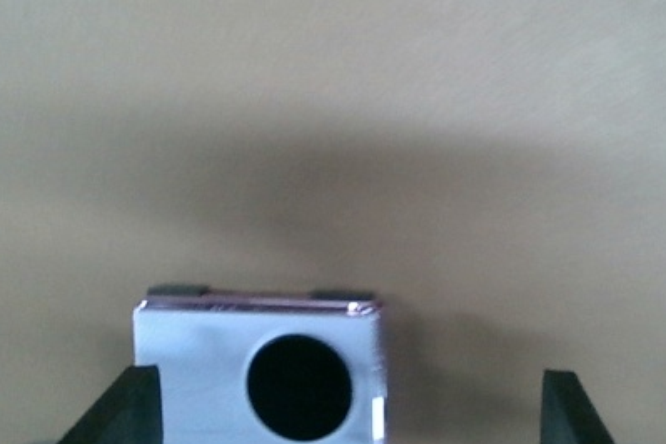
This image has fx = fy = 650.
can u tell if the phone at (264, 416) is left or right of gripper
Left.

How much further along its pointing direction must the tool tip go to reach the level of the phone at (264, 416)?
1.9 cm more.

